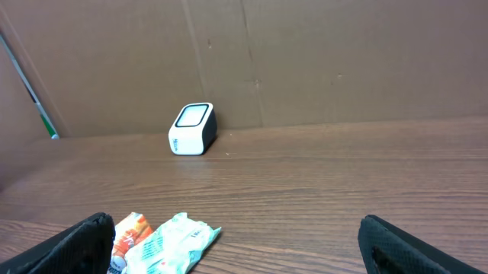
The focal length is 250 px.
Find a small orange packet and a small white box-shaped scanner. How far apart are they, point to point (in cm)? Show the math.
Small orange packet: at (133, 228), depth ~ 31.4 cm
Small white box-shaped scanner: at (192, 135), depth ~ 56.2 cm
Gap across the image ~ 12.2 cm
Depth gap = 56.2 - 31.4 = 24.8 cm
Straight-line distance = sqrt(gap across the image**2 + depth gap**2) = sqrt(12.2**2 + 24.8**2) = 27.6 cm
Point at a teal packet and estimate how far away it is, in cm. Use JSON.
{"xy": [166, 254], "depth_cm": 29.6}
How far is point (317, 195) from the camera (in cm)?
37.9
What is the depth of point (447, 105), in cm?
51.7
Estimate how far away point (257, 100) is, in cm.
64.0
